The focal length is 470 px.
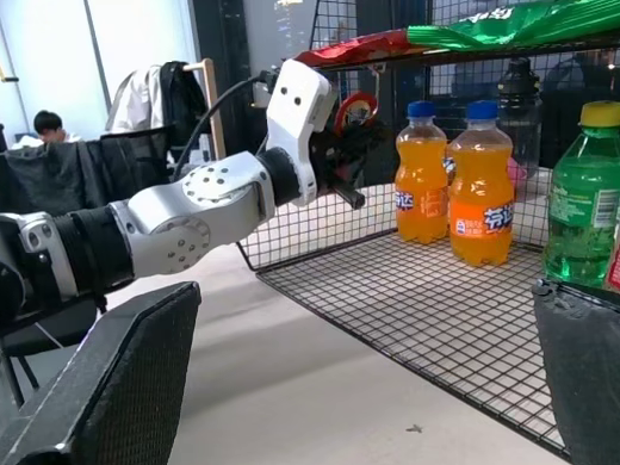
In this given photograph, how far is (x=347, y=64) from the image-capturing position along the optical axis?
40.4 centimetres

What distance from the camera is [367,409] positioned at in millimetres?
276

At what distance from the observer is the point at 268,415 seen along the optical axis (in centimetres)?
28.1

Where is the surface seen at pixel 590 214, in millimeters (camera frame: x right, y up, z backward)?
(209, 14, -344)

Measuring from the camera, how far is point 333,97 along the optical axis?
363 mm

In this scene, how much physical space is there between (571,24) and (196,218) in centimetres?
26.1

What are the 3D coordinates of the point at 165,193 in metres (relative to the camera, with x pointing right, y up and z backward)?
(-0.108, 0.029, -0.357)

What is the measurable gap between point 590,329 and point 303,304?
0.343 m

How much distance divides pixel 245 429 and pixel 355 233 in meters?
0.343

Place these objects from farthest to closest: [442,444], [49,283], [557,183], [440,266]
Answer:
1. [440,266]
2. [557,183]
3. [49,283]
4. [442,444]

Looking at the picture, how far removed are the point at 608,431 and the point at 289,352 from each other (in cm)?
28.4

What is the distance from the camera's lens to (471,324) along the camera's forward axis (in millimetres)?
356

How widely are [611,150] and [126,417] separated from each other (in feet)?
1.240

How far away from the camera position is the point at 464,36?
0.951 ft

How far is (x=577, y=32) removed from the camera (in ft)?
0.800

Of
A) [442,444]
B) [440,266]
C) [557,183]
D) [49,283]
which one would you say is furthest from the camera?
[440,266]

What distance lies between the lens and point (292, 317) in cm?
39.0

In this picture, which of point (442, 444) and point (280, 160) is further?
point (280, 160)

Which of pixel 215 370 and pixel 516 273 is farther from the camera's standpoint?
pixel 516 273

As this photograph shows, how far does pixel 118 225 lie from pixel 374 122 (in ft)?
0.752

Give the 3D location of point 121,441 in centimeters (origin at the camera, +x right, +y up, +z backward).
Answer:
(-2.6, -2.9, -6.4)

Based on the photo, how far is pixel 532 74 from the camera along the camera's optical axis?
2.373ft

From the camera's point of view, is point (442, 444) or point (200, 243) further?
point (200, 243)
